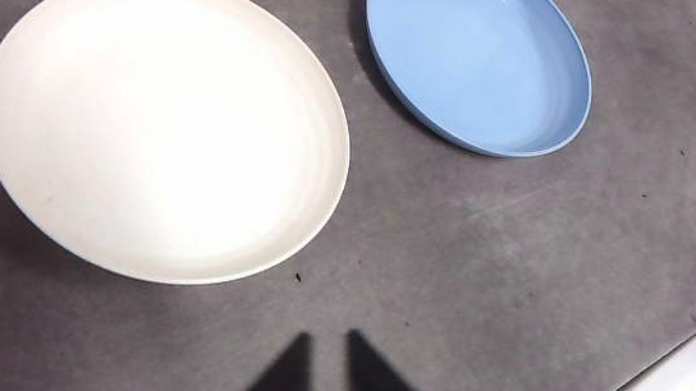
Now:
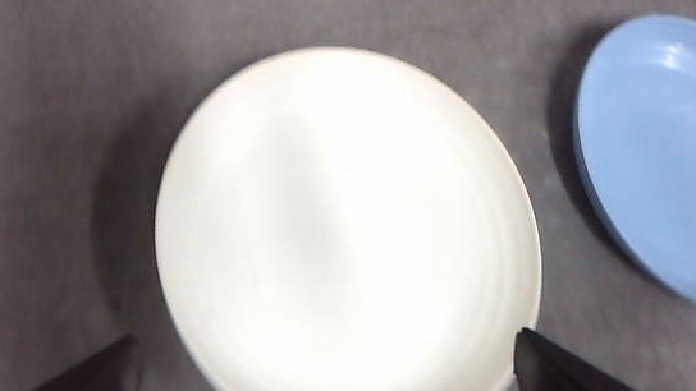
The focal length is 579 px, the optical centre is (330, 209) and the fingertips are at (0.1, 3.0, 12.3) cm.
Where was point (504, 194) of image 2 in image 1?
[314, 86]
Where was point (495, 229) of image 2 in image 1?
[309, 113]
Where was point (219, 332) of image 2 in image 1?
[63, 209]
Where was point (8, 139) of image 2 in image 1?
out of view
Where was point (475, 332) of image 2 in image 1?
[302, 194]
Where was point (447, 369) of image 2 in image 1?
[284, 221]
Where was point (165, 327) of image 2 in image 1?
[9, 213]
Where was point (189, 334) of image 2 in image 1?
[33, 212]
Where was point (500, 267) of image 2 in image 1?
[317, 142]
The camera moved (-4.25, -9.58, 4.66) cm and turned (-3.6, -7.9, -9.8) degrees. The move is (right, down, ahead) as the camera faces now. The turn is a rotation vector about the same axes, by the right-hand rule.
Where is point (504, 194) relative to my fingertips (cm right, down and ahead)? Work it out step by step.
Match in image 1: (314, 86)
Lens distortion: small
Corrected for the turn = (314, 86) rotated by (3.6, 7.9, 9.8) degrees = (419, 52)
Shift in y = 52 − 194 = -142 px
Pixels from centre = 52 − 209 = -157 px
Depth = (focal length × move down − pixels from centre × move ahead) ÷ shift = (579 × (-9.58) − (-157) × 4.66) ÷ (-142) = (-5546.82 − (-731.62)) ÷ (-142) = -4815.2 ÷ (-142) = 33.9 cm
Right of the camera = (x − centre x) × depth ÷ focal length = (504 − 330) × 33.9 ÷ 579 = 10.2 cm
Down from the camera = (y − centre y) × depth ÷ focal length = (194 − 209) × 33.9 ÷ 579 = -0.9 cm
From the fingertips = (right, down, depth) − fingertips = (10.2, -0.9, 33.9) − (0.1, 3.0, 12.3) = (10.1, -3.9, 21.6) cm
Between the fingers? no
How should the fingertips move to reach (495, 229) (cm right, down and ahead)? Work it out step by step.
Match in image 1: (309, 113)
Lens distortion: small
Corrected for the turn = (309, 113) rotated by (3.6, 7.9, 9.8) degrees = (409, 79)
Shift in y = 79 − 229 = -150 px
Pixels from centre = 79 − 209 = -130 px
Depth = (focal length × move down − pixels from centre × move ahead) ÷ shift = (579 × (-9.58) − (-130) × 4.66) ÷ (-150) = (-5546.82 − (-605.8)) ÷ (-150) = -4941.02 ÷ (-150) = 32.9 cm
Right of the camera = (x − centre x) × depth ÷ focal length = (495 − 330) × 32.9 ÷ 579 = 9.4 cm
Down from the camera = (y − centre y) × depth ÷ focal length = (229 − 209) × 32.9 ÷ 579 = 1.1 cm
From the fingertips = (right, down, depth) − fingertips = (9.4, 1.1, 32.9) − (0.1, 3.0, 12.3) = (9.3, -1.9, 20.6) cm
Between the fingers? no
